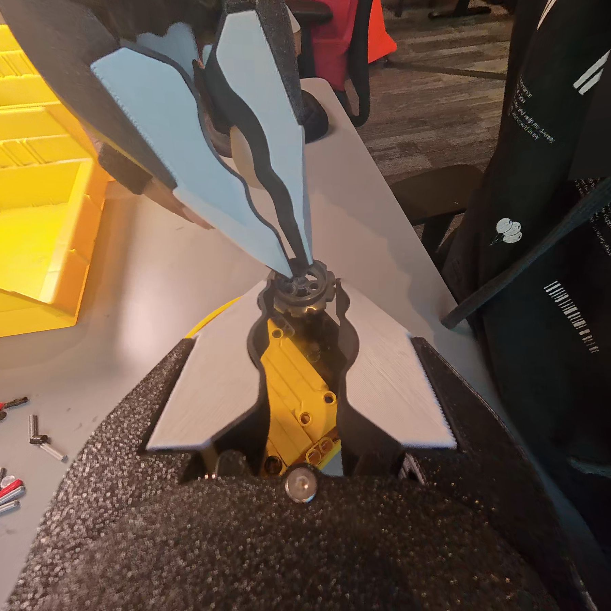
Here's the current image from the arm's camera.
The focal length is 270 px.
Along the camera's viewing axis, the spot at (x=416, y=447) is 6.2 cm out.
The camera sees the spot at (x=587, y=72) at a depth of 14.8 cm.
Relative to the camera, the spot at (x=341, y=336) sits at a depth of 11.1 cm.
For the spot at (x=55, y=293) versus the spot at (x=7, y=131), closer to the camera is the spot at (x=55, y=293).
